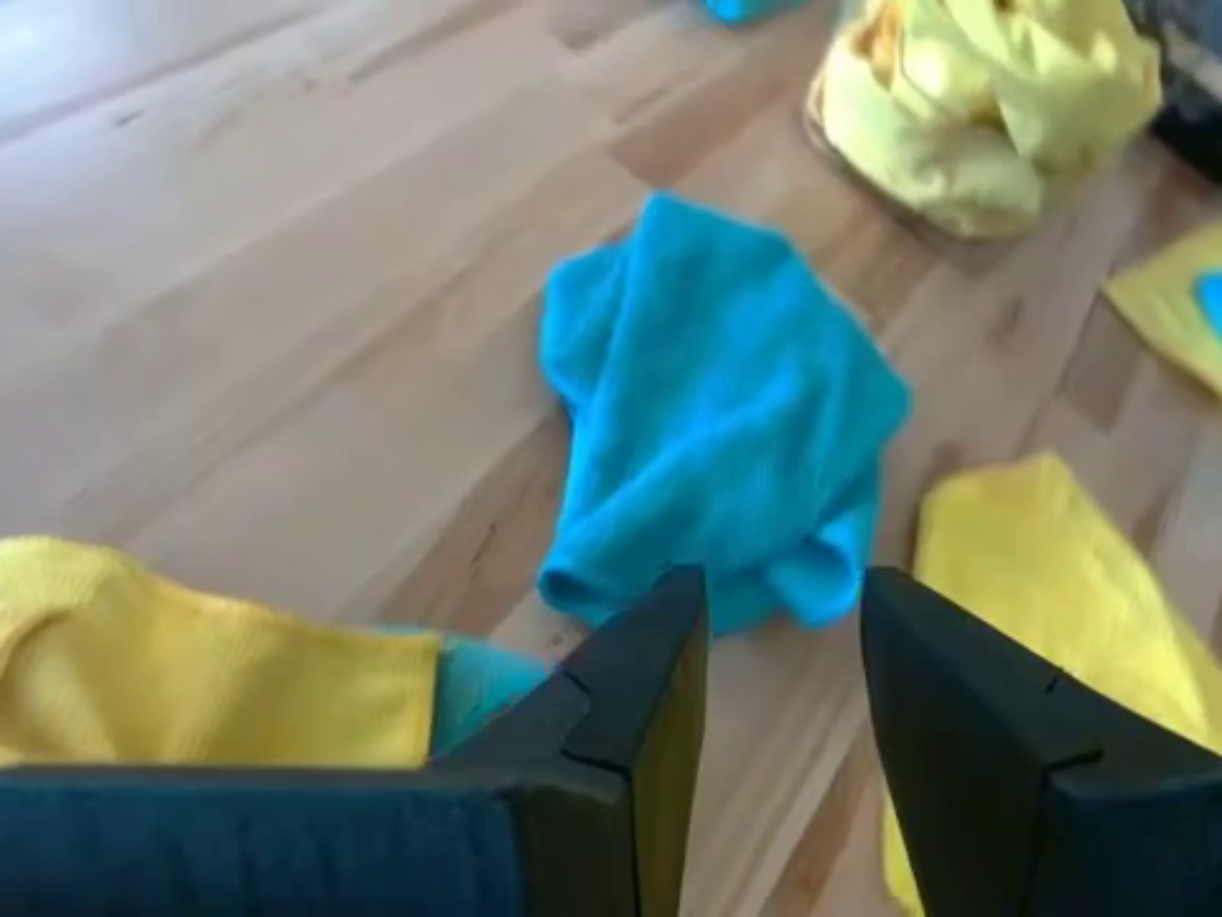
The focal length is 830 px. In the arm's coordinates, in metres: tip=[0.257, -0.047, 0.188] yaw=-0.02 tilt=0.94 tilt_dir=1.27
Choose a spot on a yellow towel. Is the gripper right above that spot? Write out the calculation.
Yellow towel: at (77, 661)
Spot straight below the gripper: (538, 818)
Error right in the picture ~ -0.122 m
Error up in the picture ~ 0.021 m
Picture right, in the arm's axes = (cos(yaw), sin(yaw)) = (cos(-0.02), sin(-0.02)) = (1.000, -0.020)
Picture up, in the arm's axes = (-sin(yaw), cos(yaw)) = (0.020, 1.000)
Move = error right * picture right + error up * picture up = -0.122 * (1.000, -0.020) + 0.021 * (0.020, 1.000) = (-0.122, 0.023) m
Target = tip + move = (0.257, -0.047) + (-0.122, 0.023) = (0.135, -0.024) m
Length of the move = sqrt((-0.122)**2 + 0.023**2) = 0.124 m
Lined up (within 0.02 m)? 0.124 >= 0.02, so no
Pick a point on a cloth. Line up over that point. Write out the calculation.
Cloth: at (726, 383)
Spot straight below the gripper: (538, 818)
Error right in the picture ~ 0.049 m
Error up in the picture ~ 0.157 m
Picture right, in the arm's axes = (cos(yaw), sin(yaw)) = (cos(-0.02), sin(-0.02)) = (1.000, -0.020)
Picture up, in the arm's axes = (-sin(yaw), cos(yaw)) = (0.020, 1.000)
Move = error right * picture right + error up * picture up = 0.049 * (1.000, -0.020) + 0.157 * (0.020, 1.000) = (0.052, 0.156) m
Target = tip + move = (0.257, -0.047) + (0.052, 0.156) = (0.309, 0.109) m
Length of the move = sqrt(0.052**2 + 0.156**2) = 0.164 m
Lined up before moving (within 0.02 m)? 0.164 >= 0.02, so no
